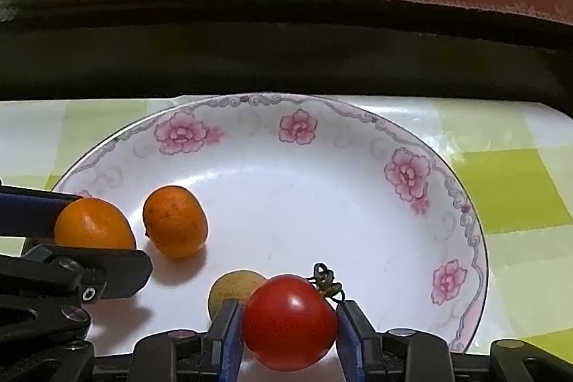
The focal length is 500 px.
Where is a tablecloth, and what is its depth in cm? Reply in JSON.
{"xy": [544, 189], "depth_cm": 23.7}
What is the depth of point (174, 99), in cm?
27.7
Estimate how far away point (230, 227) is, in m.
0.22
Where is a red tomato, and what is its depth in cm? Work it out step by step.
Location: (288, 321)
Opposite edges: (255, 291), (319, 359)
Span in pixels = √((319 - 255)² + (359 - 291)²) = 93 px
Physical span ≈ 2.6 cm
Distance from the camera = focal length · physical span / span in pixels = 500 · 2.6 / 93 = 14.0 cm
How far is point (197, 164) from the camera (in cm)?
24.1
